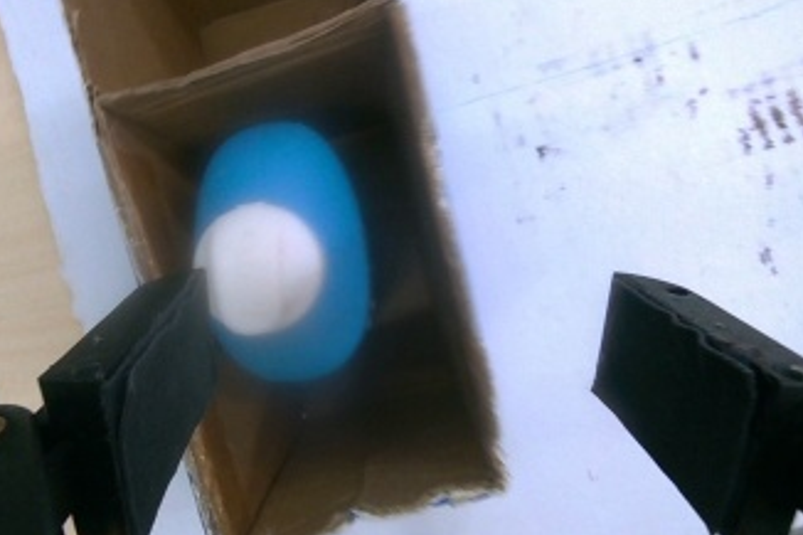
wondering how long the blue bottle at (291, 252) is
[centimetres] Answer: Looks like 8.1 cm.
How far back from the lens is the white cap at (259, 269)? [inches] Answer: Roughly 5.0 in from the viewpoint.
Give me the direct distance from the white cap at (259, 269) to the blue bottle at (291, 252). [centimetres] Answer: Looks like 0.9 cm.
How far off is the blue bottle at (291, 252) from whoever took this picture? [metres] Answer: It's 0.130 m away.
